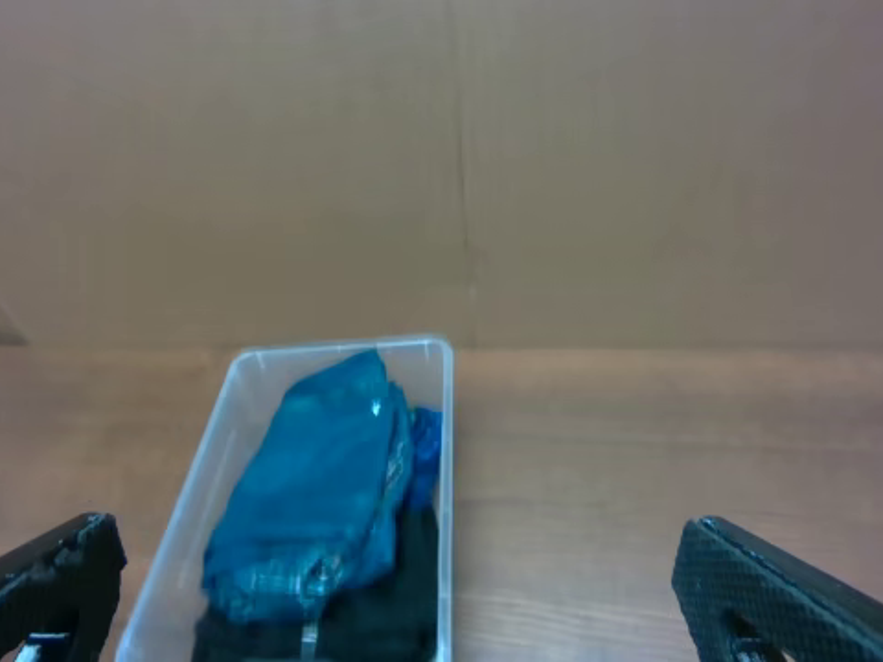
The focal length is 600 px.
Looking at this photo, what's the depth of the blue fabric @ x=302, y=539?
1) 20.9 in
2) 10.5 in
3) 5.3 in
1)

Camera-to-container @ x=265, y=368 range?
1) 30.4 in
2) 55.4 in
1)

